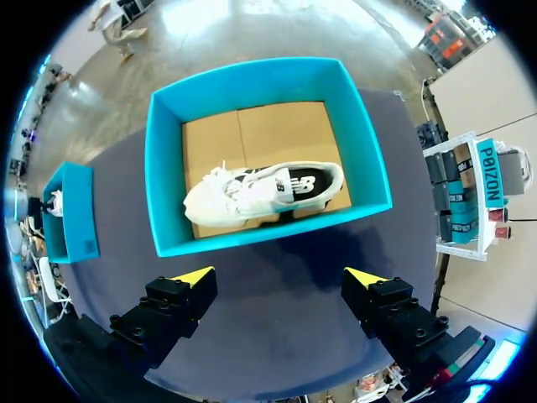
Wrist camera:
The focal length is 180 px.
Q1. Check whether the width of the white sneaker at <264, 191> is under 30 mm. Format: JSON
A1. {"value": false}

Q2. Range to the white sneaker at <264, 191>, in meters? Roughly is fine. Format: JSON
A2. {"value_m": 0.26}

